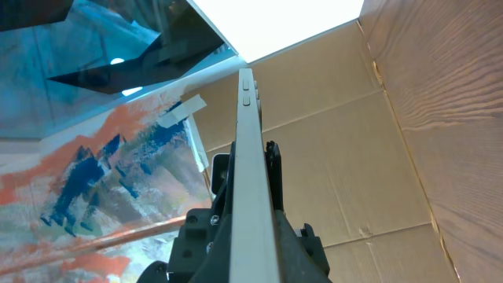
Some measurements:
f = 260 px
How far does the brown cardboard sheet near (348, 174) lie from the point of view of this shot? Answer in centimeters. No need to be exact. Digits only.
74
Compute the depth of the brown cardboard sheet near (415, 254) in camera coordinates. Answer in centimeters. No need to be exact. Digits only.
69
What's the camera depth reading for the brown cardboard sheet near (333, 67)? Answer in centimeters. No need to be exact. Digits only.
76
